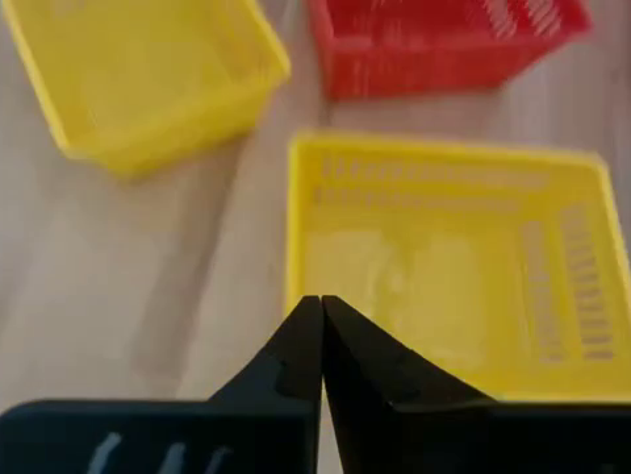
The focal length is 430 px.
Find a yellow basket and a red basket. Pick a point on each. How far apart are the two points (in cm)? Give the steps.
Yellow basket: pixel (154, 73), depth ≈ 26.1 cm
Red basket: pixel (402, 46), depth ≈ 21.9 cm
Gap across the image ≈ 14.0 cm
Depth gap = 26.1 - 21.9 = 4.2 cm
Straight-line distance = sqrt(gap across the image^2 + depth gap^2) = sqrt(14.0^2 + 4.2^2) = 14.6 cm
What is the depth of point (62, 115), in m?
0.195
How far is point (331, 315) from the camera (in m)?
0.090
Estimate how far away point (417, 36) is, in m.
0.286
